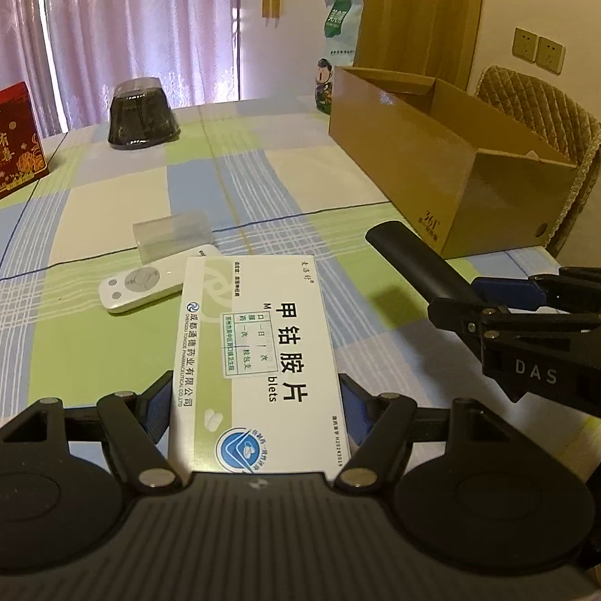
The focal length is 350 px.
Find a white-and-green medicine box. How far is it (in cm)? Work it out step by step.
Pixel: (255, 365)
Endpoints: (175, 362), (335, 368)
Apparent size = √((335 − 175)² + (368 − 362)²) = 160 px
True size ≈ 6.7 cm
Distance from the camera = focal length × true size ÷ apparent size = 350 × 6.7 ÷ 160 = 14.7 cm
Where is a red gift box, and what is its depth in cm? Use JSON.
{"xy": [8, 141], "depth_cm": 37.5}
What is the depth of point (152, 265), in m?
0.299
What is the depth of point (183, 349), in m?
0.143
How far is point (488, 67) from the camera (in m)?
0.668
